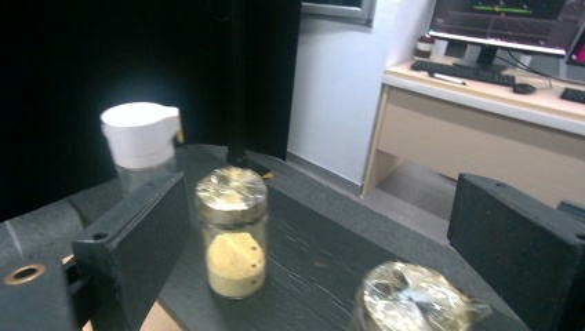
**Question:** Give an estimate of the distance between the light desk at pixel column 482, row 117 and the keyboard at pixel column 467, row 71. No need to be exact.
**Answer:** About 32 centimeters.

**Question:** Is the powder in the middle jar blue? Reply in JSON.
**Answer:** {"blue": false, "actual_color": "pale yellow"}

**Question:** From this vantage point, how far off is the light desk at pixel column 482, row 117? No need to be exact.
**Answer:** About 128 centimeters.

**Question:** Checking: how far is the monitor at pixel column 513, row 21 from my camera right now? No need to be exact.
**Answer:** About 144 centimeters.

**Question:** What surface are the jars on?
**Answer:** A black tabletop

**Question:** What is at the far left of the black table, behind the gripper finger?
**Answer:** It is a clear container with a white cap.

